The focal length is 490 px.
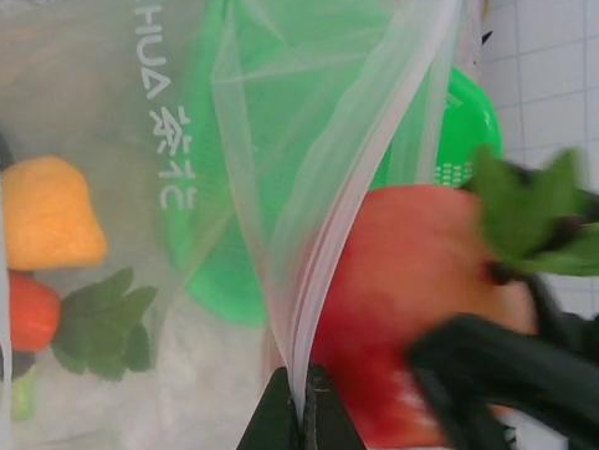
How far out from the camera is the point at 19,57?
0.309 metres

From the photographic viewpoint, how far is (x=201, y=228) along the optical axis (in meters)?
0.349

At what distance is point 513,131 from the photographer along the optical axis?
76.0 cm

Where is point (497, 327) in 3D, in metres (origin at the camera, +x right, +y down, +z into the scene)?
(0.031, 0.016, 0.077)

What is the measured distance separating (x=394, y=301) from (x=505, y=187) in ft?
0.129

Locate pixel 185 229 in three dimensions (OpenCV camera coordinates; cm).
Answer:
(-8.2, 0.3, 34.9)

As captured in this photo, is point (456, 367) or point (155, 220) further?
point (155, 220)

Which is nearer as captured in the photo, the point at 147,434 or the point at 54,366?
the point at 54,366

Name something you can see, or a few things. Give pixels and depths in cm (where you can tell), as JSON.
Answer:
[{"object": "red toy fruit", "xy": [419, 259]}, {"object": "zipper", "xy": [394, 122]}, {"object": "carrot", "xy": [31, 311], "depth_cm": 28.2}, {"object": "zip-top bag", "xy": [146, 134], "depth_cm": 35.1}, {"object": "orange citrus", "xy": [49, 215], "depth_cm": 25.9}]

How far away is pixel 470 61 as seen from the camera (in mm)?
697

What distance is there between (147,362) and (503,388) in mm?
312

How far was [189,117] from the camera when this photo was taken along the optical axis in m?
0.357

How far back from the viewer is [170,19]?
0.366 metres

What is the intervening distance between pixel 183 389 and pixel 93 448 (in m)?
0.069

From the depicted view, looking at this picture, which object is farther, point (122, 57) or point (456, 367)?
point (122, 57)

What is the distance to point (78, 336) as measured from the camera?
0.318 meters

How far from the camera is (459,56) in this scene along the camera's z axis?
2.216 feet
